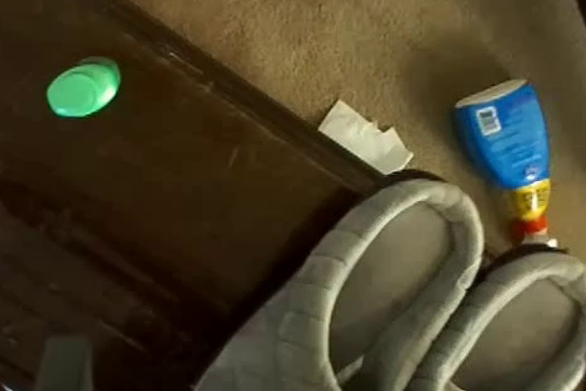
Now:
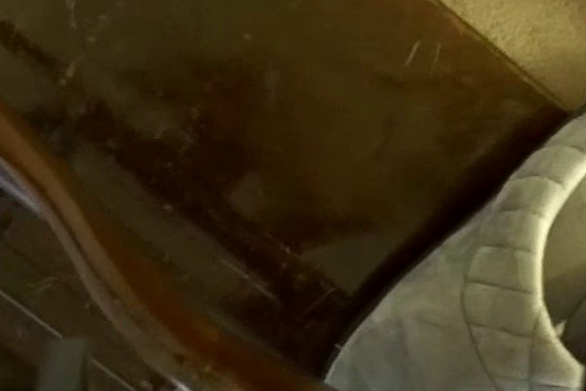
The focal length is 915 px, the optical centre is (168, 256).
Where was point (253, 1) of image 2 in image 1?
[104, 126]
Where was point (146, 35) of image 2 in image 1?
[22, 156]
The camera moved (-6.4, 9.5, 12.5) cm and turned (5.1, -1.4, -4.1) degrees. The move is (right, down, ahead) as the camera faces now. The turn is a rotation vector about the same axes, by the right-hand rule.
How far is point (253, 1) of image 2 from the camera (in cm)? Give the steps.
In image 1: (104, 126)
Lens distortion: small
With the camera's turn undone = (104, 126) rotated by (-5.1, 1.4, 4.1) degrees = (133, 205)
Shift in y = 205 − 1 = 204 px
Pixels from centre = 205 − 256 = -51 px
Depth = (focal length × move down − pixels from centre × move ahead) / shift = (915 × 9.5 − (-51) × 12.5) / 204 = (8692.5 − (-637.5)) / 204 = 9330 / 204 = 45.7 cm
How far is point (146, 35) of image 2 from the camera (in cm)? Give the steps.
In image 1: (22, 156)
Lens distortion: small
With the camera's turn undone = (22, 156) rotated by (-5.1, 1.4, 4.1) degrees = (50, 229)
Shift in y = 229 − 35 = 194 px
Pixels from centre = 229 − 256 = -27 px
Depth = (focal length × move down − pixels from centre × move ahead) / shift = (915 × 9.5 − (-27) × 12.5) / 194 = (8692.5 − (-337.5)) / 194 = 9030 / 194 = 46.5 cm
